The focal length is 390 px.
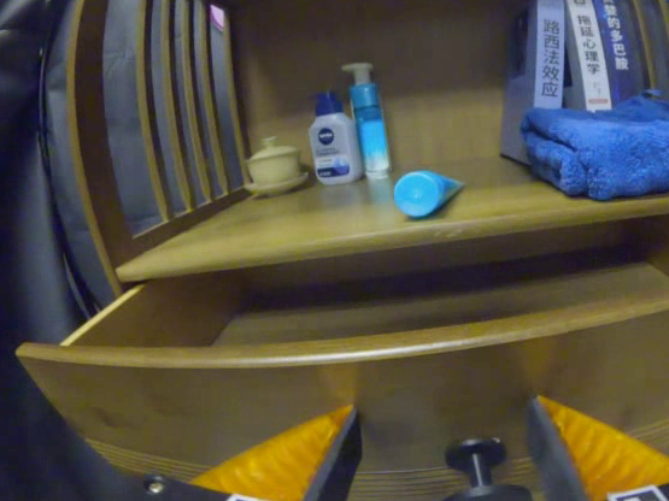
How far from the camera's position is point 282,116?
1.926 ft

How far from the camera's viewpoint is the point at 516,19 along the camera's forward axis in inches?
16.37

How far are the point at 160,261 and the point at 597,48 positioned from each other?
0.51m

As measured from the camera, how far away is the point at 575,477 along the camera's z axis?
70mm

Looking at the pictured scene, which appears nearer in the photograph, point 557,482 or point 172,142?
point 557,482

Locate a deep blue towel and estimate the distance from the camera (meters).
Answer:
[635, 147], 0.203 meters

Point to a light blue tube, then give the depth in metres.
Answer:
[423, 193], 0.256 metres

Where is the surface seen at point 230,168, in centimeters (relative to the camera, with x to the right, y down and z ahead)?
(-15.6, -13.5, 55.4)

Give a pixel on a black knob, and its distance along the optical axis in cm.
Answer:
(479, 463), 12.7 cm

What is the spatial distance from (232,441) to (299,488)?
0.09m

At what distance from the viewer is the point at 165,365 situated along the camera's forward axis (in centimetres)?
15.7

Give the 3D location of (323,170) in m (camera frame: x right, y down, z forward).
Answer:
(-0.018, -0.123, 0.528)

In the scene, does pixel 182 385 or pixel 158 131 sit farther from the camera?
pixel 158 131

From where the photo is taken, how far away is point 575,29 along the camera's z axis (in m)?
0.32

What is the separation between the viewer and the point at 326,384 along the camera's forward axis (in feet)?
0.47

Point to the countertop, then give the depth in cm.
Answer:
(336, 224), 30.1 cm

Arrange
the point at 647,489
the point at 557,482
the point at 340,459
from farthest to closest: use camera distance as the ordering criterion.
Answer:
the point at 340,459, the point at 557,482, the point at 647,489

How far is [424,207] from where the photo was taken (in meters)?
0.26

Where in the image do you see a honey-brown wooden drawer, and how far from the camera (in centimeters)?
[434,376], 13.2 centimeters

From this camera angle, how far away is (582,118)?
27.9 cm

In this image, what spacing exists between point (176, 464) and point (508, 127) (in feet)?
1.88

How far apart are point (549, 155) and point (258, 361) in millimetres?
275
